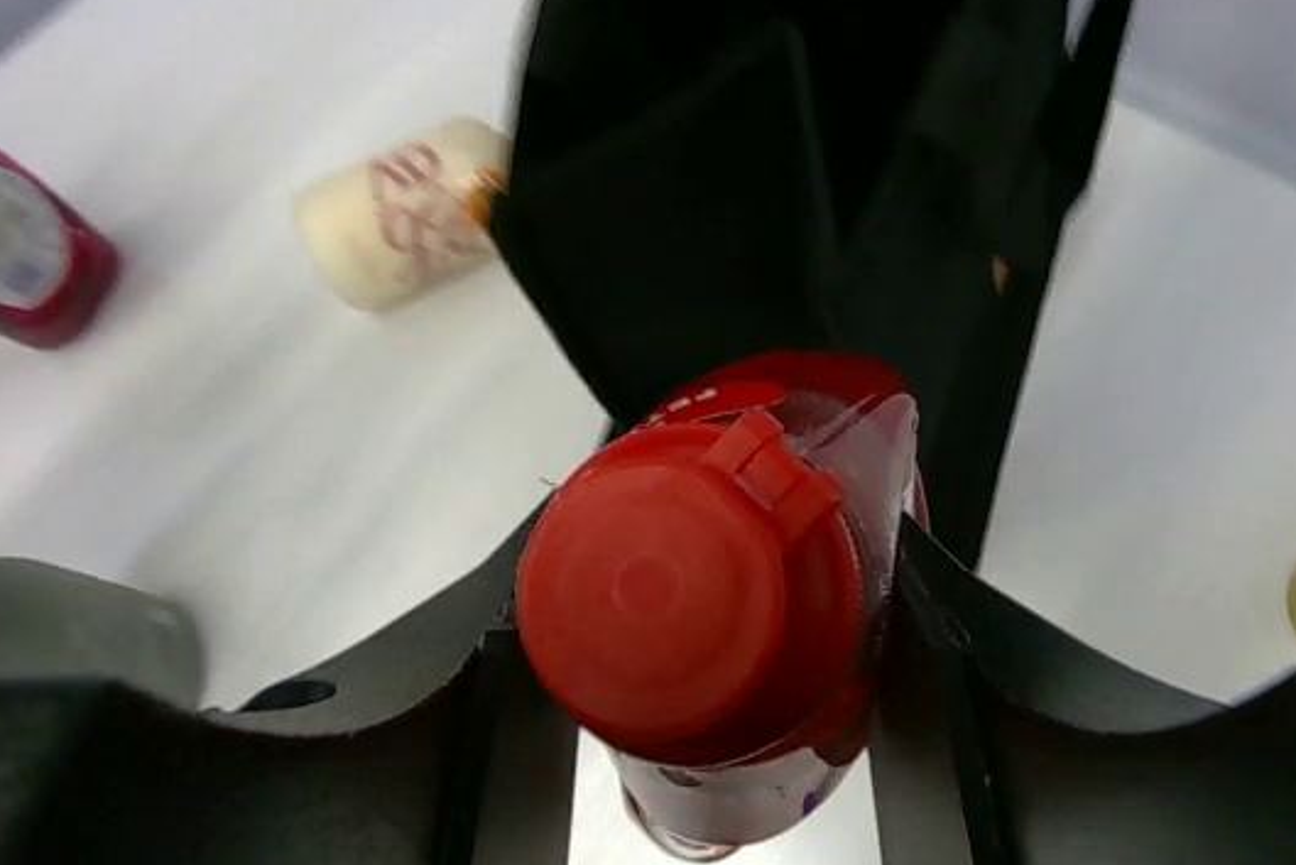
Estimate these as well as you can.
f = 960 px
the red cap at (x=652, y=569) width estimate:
3.1 cm
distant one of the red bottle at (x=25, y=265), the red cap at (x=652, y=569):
the red bottle
